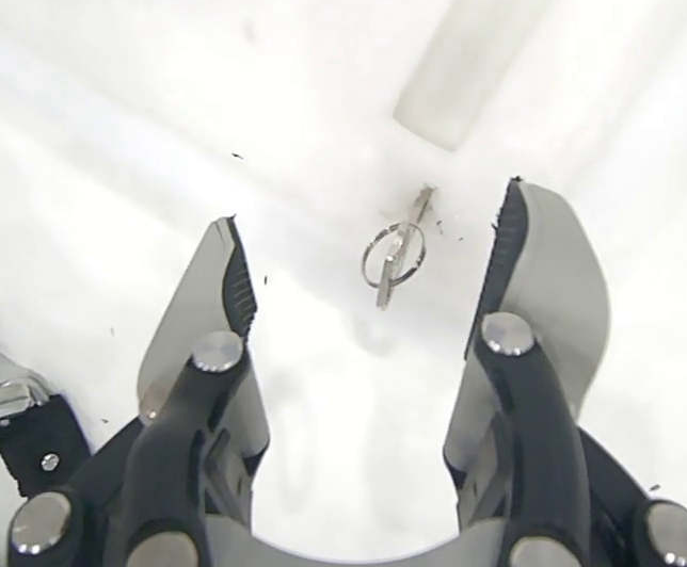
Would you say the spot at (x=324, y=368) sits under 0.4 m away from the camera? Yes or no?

Yes

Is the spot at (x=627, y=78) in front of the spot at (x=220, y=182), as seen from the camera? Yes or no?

Yes

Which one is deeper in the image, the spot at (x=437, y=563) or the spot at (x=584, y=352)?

The spot at (x=584, y=352)

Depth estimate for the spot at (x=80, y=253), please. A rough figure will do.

0.23 m

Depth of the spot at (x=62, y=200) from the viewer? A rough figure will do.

0.22 m

